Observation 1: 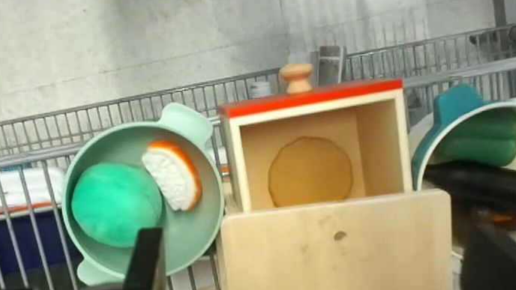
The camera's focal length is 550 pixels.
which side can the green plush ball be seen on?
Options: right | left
left

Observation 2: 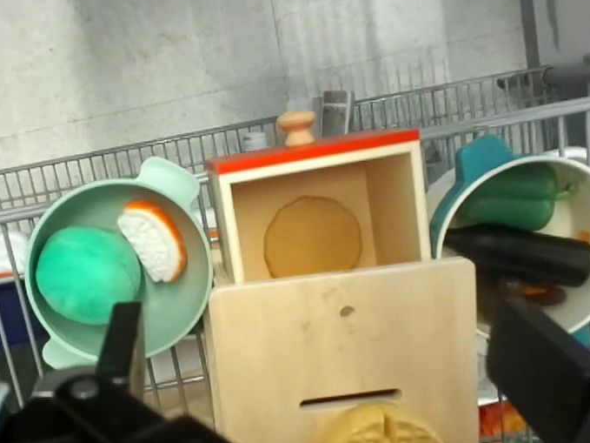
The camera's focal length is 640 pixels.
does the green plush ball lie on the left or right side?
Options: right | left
left

